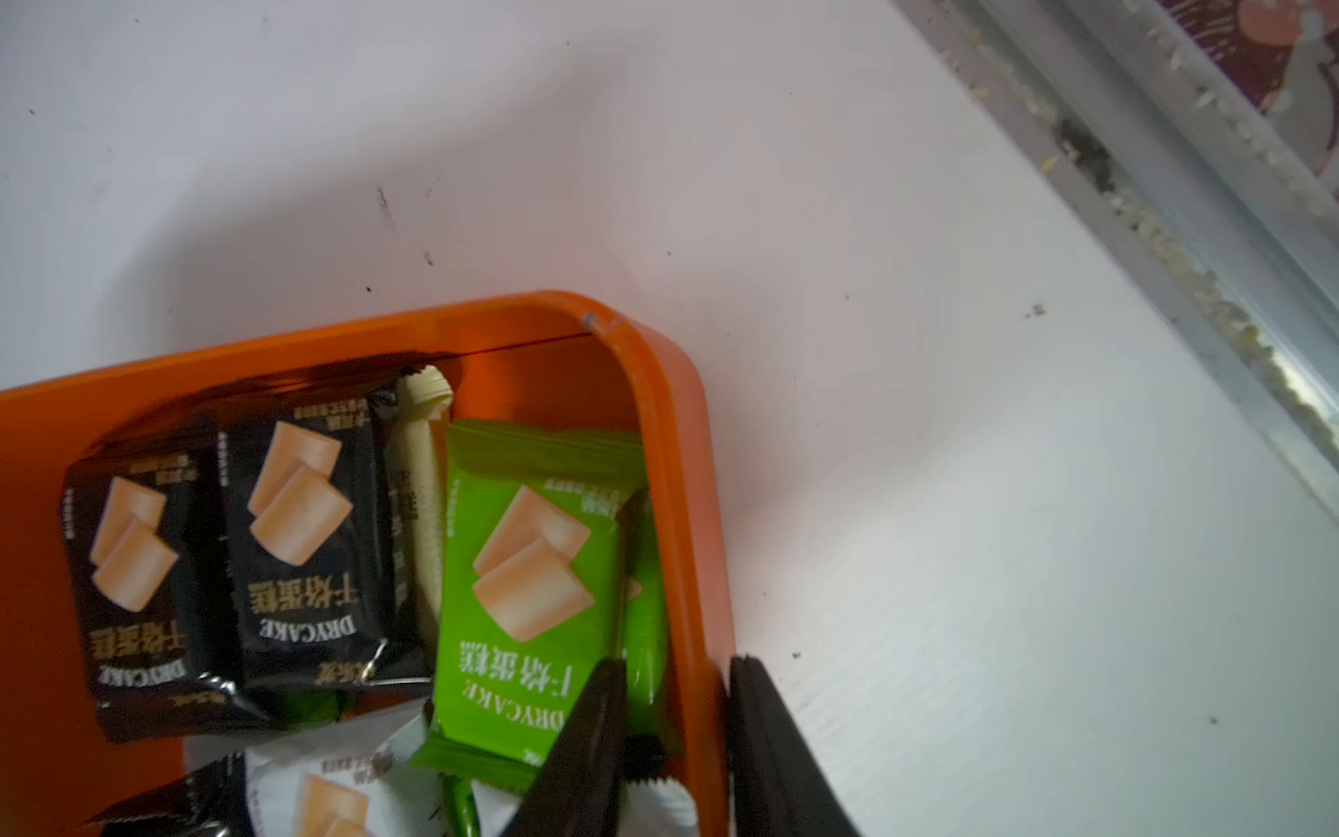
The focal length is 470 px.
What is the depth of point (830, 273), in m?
0.122
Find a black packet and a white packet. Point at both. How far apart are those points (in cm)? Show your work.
Black packet: at (160, 626), depth ≈ 11.2 cm
White packet: at (332, 782), depth ≈ 10.6 cm
Offset across the image ≈ 5.4 cm
Depth offset = 11.2 - 10.6 = 0.6 cm
Distance = sqrt(offset across the image^2 + depth offset^2) = sqrt(5.4^2 + 0.6^2) = 5.4 cm
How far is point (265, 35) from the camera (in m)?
0.149
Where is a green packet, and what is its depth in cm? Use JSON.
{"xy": [541, 489], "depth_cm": 9.9}
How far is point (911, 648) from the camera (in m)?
0.122
